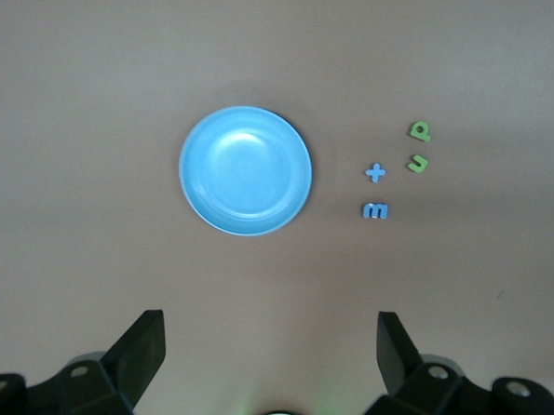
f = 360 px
- Which half of the photo would a careless crop have to discard to lose the blue plus, right or left?
- right
- Gripper's trailing side when heading for the blue plus, camera view: left or right?
- left
